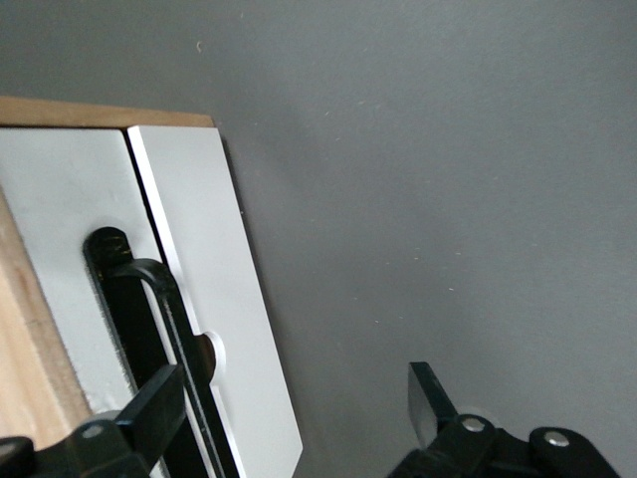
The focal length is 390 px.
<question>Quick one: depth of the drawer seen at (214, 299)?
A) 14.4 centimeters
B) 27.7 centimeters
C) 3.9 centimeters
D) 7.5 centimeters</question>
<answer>B)</answer>
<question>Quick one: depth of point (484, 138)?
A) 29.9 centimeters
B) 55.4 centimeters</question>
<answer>A)</answer>
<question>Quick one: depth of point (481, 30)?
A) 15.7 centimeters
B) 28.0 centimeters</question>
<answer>B)</answer>
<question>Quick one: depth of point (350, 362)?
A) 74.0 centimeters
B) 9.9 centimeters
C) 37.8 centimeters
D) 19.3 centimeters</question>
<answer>C)</answer>
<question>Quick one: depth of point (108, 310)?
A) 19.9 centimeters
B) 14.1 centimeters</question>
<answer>A)</answer>
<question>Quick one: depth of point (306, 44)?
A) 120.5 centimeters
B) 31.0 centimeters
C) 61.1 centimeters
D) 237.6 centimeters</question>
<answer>B)</answer>
